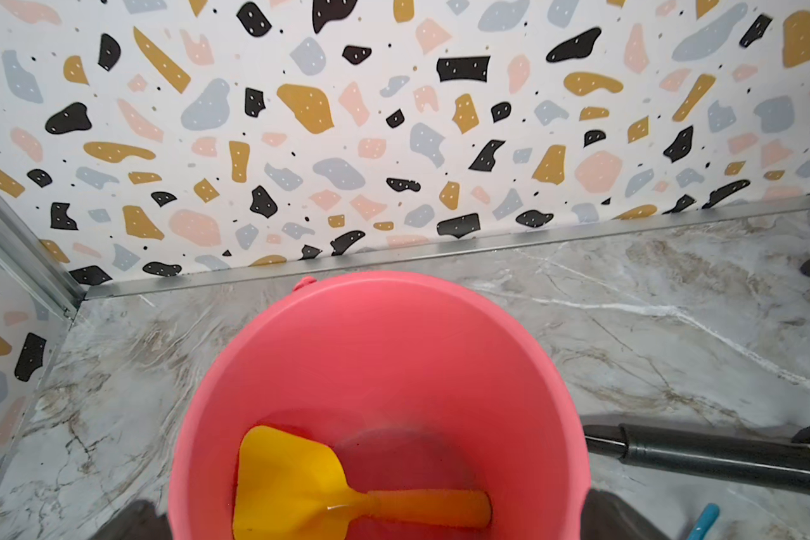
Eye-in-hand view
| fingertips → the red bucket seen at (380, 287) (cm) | 19.6 |
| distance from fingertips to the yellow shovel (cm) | 20.8 |
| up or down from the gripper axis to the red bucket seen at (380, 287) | down |
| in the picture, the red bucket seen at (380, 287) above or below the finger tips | above |
